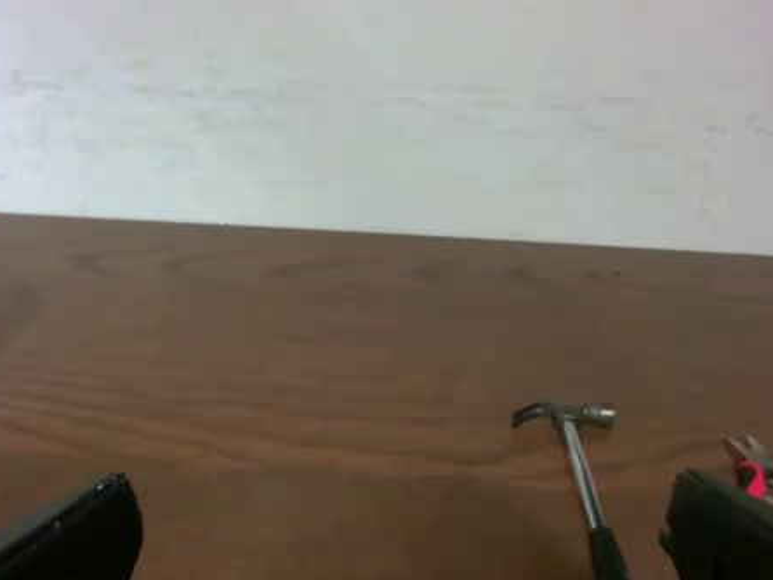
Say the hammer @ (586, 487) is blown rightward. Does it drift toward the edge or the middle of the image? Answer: The edge
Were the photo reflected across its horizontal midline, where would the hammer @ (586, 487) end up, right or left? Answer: Right
